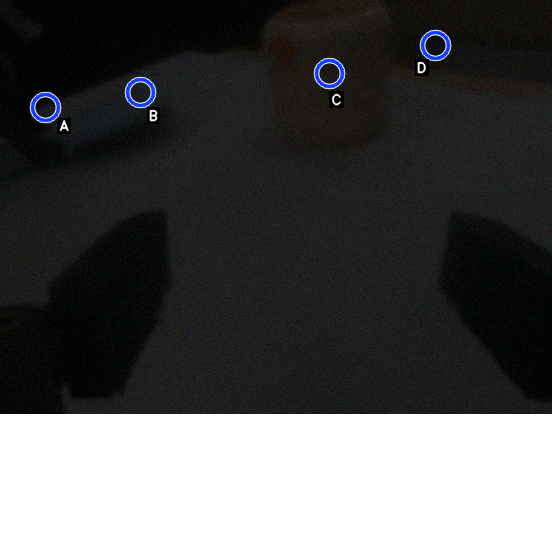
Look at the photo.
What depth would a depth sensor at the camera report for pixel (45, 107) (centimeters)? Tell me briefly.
The depth is 51.2 centimetres.
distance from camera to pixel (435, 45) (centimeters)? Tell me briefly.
Roughly 164.5 centimetres from the viewpoint.
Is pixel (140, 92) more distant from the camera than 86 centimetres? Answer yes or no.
No
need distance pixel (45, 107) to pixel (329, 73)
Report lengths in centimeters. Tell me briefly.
I'd say 42.8 centimetres.
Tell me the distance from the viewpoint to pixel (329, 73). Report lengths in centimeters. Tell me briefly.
Close to 28.3 centimetres.
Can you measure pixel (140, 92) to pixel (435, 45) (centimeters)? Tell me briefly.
That's roughly 164.1 centimetres.
